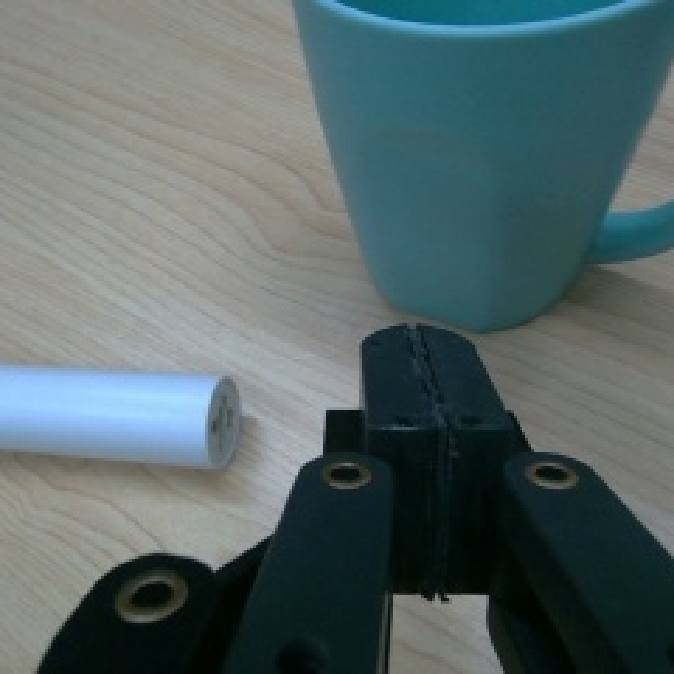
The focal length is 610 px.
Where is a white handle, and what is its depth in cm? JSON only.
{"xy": [153, 417], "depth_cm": 15.8}
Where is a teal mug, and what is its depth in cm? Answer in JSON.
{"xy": [487, 96], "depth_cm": 11.1}
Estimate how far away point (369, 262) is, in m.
0.190
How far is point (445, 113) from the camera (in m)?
0.117
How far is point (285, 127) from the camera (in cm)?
25.6
